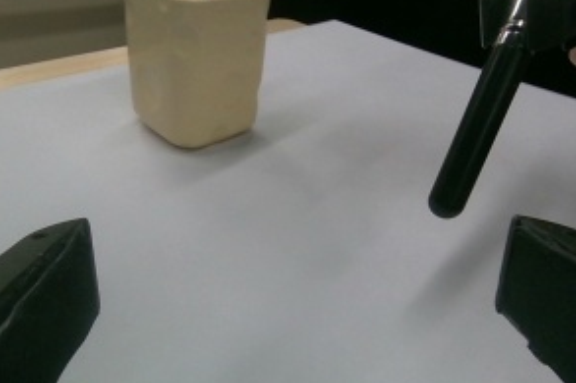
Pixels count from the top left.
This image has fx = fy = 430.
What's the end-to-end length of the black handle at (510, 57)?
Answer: 78 mm.
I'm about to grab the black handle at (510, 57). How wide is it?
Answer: 15 mm.
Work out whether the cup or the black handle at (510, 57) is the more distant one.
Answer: The cup.
